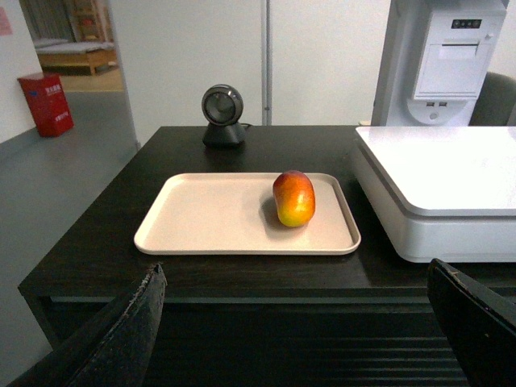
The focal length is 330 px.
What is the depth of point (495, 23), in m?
0.547
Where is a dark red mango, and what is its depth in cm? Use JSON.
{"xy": [294, 199], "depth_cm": 44.9}
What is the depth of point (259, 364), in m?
0.418
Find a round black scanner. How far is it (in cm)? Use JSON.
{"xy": [222, 114], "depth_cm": 72.7}
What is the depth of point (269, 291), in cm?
37.5
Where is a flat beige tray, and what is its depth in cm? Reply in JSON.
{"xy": [218, 218], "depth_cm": 49.5}
